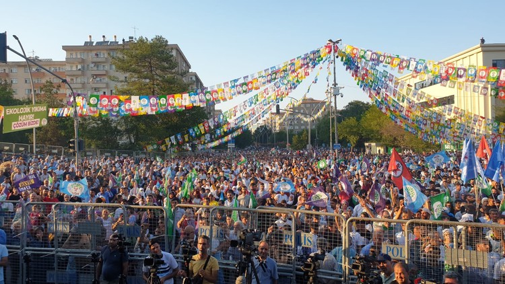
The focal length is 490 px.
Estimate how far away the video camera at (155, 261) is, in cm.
617.6
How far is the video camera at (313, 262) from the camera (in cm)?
615.2
